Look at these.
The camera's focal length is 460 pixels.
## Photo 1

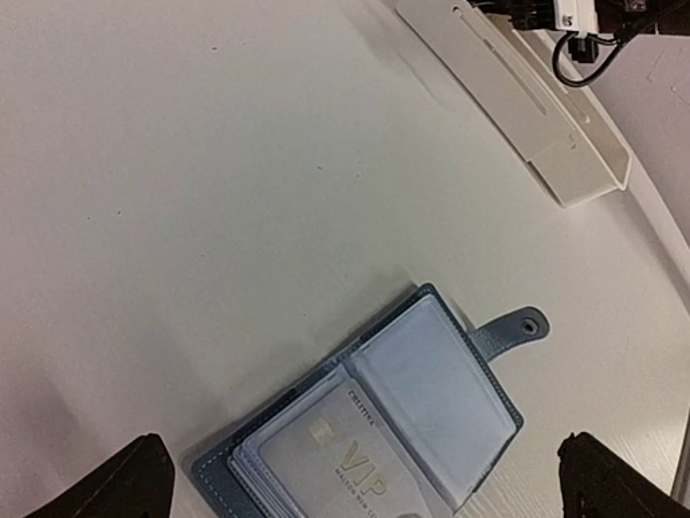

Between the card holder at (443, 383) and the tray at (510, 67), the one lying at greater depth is the tray.
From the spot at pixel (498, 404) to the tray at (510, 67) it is eleven inches.
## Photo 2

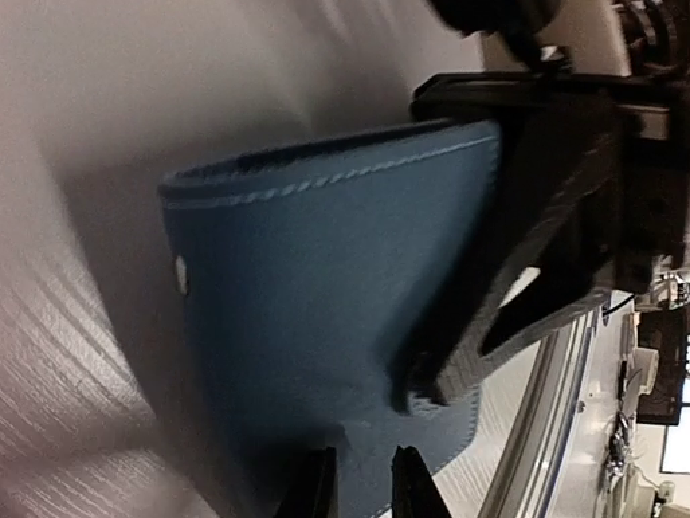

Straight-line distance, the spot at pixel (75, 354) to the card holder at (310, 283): two inches.
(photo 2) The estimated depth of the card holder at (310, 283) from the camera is three inches.
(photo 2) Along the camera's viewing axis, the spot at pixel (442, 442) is five inches out.
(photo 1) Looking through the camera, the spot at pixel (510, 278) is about twelve inches away.
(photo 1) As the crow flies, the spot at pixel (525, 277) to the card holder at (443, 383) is five inches.
